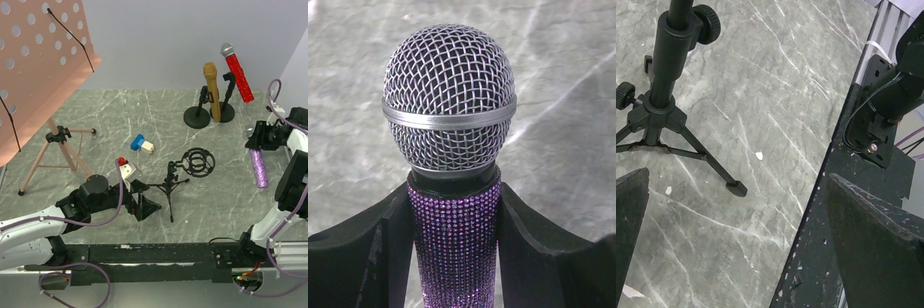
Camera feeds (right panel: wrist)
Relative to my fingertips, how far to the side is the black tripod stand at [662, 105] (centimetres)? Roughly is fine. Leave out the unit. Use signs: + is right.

-6

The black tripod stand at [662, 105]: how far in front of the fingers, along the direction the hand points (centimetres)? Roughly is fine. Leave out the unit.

7

